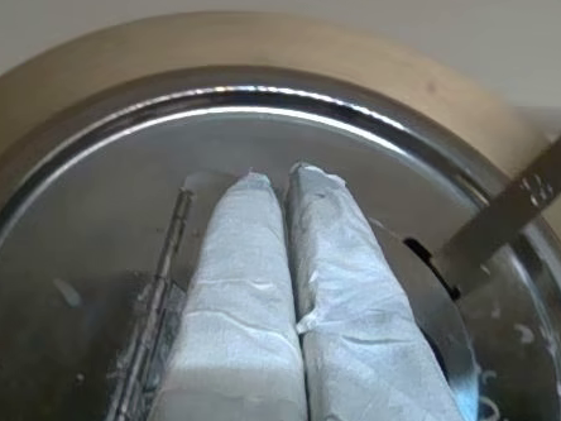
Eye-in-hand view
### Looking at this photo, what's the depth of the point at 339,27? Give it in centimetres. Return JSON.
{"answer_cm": 35.3}

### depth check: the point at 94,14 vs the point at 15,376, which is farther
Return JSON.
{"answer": "point at 94,14"}

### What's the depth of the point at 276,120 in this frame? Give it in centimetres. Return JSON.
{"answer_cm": 32.8}

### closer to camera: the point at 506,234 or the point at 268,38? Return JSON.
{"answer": "point at 506,234"}

